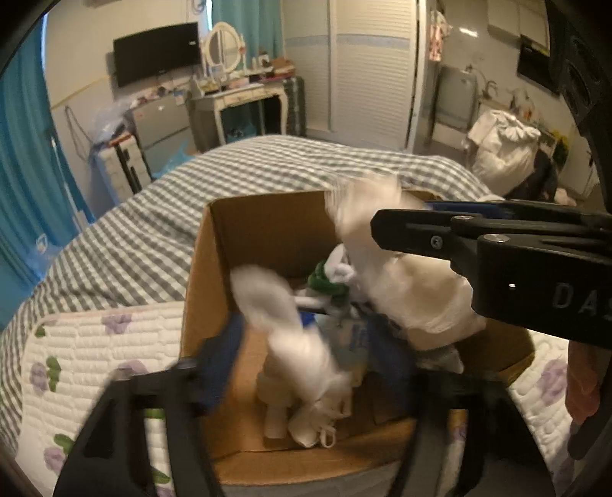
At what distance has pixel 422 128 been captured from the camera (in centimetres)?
180.6

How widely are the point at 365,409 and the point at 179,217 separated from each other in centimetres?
33.8

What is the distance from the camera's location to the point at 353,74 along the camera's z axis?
1607mm

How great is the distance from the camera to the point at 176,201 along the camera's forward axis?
1.133 feet

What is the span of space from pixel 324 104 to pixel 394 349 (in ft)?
8.134

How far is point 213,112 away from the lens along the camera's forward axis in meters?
1.409

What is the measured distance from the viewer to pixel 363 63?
147.1cm

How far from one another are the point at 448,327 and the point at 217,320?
0.162m

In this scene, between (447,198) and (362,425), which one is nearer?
(362,425)

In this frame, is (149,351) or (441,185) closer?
(149,351)

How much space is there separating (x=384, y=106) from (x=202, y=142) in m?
1.571

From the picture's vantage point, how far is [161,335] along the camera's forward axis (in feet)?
0.639

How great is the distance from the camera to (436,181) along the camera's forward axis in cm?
27.7

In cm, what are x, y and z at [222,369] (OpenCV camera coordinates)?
(-3.2, 4.4, 8.2)

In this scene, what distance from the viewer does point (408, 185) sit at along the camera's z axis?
29.8cm

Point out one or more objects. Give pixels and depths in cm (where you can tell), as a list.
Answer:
- open cardboard box [268,225]: 19.5 cm
- white cloth [367,214]

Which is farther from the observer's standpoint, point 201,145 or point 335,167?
point 201,145

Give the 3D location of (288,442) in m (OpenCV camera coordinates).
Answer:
(-0.011, 0.143, 0.141)
